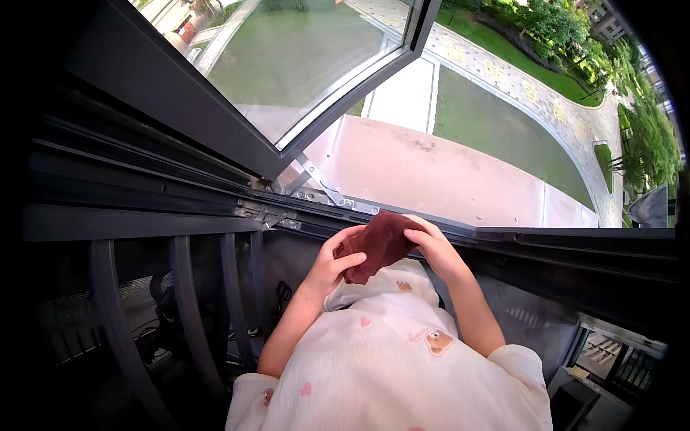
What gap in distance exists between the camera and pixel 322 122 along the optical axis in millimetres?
404

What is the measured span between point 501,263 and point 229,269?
488mm

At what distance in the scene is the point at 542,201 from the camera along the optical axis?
169.9cm

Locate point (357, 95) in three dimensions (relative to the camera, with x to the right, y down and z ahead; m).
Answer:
(0.002, -0.268, 0.415)

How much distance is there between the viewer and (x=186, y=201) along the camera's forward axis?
301mm

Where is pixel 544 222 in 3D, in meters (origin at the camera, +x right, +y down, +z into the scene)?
(1.983, 0.006, 1.712)

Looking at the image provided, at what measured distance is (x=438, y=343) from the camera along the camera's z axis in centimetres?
20.2

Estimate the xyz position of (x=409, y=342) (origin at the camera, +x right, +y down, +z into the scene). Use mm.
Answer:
(58, 134, 213)

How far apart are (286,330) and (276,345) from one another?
0.03 m

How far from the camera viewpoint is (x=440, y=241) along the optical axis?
0.959 feet

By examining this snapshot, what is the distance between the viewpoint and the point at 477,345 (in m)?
0.28

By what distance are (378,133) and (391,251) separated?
1622 mm

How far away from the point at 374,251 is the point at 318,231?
206mm

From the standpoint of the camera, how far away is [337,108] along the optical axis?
0.40 m

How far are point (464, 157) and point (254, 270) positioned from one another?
188.1 cm

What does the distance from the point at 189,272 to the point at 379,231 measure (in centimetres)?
26.2

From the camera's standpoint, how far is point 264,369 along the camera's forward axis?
28.5 cm

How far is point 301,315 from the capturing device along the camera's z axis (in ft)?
1.05
